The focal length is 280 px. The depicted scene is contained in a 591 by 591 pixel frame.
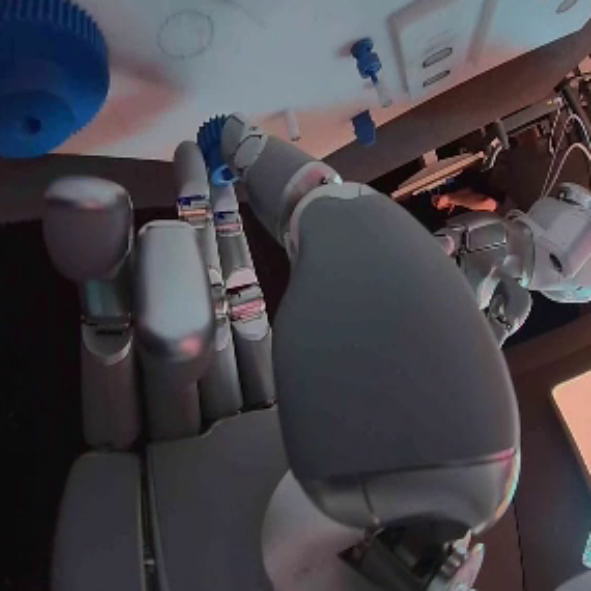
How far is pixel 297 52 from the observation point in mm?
120

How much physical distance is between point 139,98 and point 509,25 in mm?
244

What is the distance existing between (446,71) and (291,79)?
13.8 centimetres

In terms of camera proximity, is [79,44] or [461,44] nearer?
[79,44]

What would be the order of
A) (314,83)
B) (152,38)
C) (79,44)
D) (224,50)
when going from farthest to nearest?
(314,83) → (224,50) → (152,38) → (79,44)

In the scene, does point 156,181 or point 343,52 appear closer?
point 343,52

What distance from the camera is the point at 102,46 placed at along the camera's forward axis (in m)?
0.06

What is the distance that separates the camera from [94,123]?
10.1cm

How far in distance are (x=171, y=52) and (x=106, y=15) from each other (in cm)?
3.2

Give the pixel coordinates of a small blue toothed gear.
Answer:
[218, 137]

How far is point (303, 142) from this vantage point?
0.24 meters

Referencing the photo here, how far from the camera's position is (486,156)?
1192 mm

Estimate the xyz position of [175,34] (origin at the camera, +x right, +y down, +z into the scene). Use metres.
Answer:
(-0.046, -0.077, 0.080)

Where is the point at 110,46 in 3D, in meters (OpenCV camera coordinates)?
(-0.066, -0.068, 0.069)

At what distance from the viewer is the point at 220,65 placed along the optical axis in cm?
10.8

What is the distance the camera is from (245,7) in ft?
0.27

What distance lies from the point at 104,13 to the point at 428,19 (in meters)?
0.15

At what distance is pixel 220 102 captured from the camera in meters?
0.14
